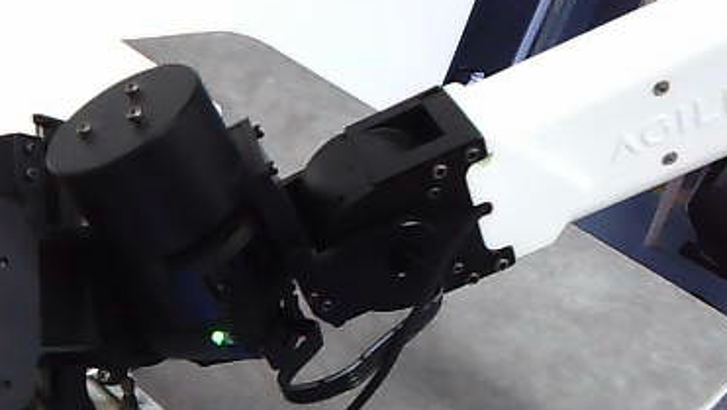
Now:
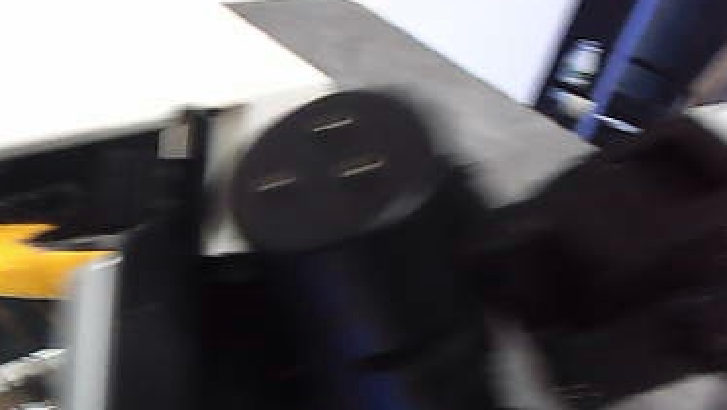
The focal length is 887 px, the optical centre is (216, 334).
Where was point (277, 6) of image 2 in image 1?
[182, 44]
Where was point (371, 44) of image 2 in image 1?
[264, 76]
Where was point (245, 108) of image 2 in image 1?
hidden
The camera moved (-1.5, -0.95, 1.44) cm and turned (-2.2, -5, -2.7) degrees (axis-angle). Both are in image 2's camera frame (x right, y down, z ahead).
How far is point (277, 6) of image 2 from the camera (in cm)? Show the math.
Match in image 1: (182, 44)
Lens distortion: small
Without the rotation = (182, 44) rotated by (2.2, 5, 2.7) degrees = (274, 6)
Disparity in x = 274 − 277 = -3 px, too small to triangulate
Depth ≈ 111.1 cm
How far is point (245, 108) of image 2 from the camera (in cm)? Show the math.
Match in image 1: hidden, so can't triangulate
Depth ≈ 45.8 cm
